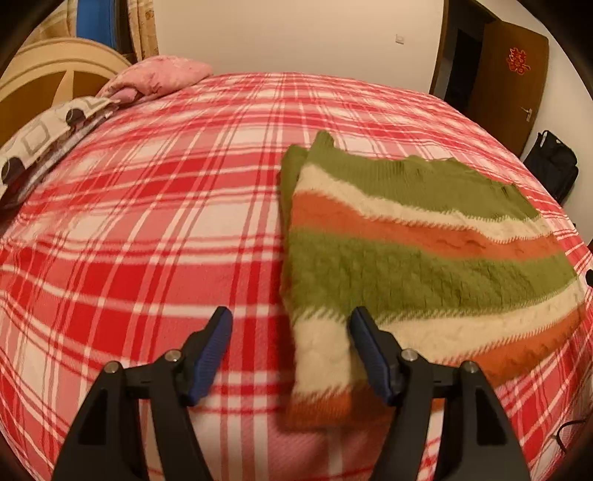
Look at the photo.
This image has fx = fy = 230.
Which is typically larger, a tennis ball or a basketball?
A basketball is typically larger than a tennis ball.
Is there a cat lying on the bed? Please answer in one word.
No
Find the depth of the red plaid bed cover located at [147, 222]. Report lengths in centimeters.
17.9
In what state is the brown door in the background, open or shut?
The brown door is open.
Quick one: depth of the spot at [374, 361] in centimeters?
7.9
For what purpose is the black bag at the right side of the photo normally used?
Carrying personal belongings
